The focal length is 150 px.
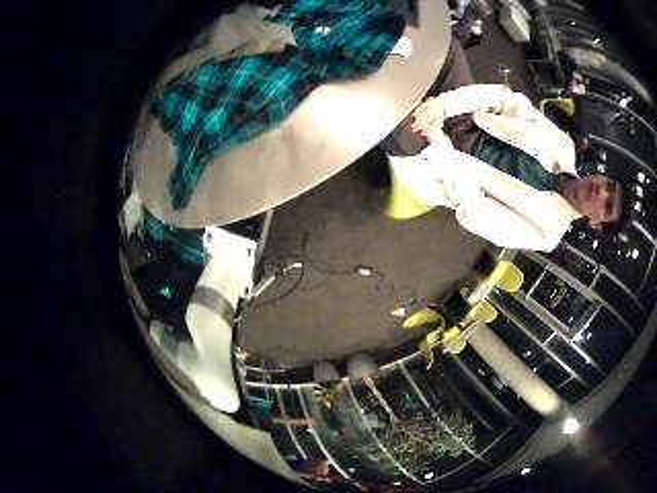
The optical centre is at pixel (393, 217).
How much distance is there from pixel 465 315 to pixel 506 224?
106.94 inches

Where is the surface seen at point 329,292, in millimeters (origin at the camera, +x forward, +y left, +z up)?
(1259, 592, -691)

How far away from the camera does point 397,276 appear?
156.2 cm

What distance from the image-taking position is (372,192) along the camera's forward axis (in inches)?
42.91

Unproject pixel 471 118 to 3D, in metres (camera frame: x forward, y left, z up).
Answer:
(0.497, -0.300, 0.386)

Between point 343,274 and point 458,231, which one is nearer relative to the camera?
point 343,274

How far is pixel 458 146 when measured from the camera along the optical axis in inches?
19.97

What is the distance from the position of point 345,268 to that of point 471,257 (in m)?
1.86

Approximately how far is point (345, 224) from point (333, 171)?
90.7 centimetres

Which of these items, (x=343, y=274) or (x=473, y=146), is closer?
(x=473, y=146)

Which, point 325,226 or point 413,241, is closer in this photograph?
point 325,226

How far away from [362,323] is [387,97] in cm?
212.7

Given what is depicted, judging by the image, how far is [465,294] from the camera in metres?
2.61

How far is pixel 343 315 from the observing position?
1459 millimetres

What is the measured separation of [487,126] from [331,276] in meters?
1.42

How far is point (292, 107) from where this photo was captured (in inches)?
6.31

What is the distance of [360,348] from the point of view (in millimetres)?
1925

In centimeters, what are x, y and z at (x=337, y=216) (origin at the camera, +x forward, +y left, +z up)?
(104.3, 39.6, 0.3)

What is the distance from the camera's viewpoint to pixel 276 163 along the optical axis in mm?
187

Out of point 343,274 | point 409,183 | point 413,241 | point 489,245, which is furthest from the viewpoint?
point 489,245

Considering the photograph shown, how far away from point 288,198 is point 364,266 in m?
1.20

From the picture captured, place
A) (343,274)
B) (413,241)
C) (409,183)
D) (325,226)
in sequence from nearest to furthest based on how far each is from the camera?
(409,183)
(325,226)
(343,274)
(413,241)

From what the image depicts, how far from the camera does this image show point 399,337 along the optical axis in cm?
231.0
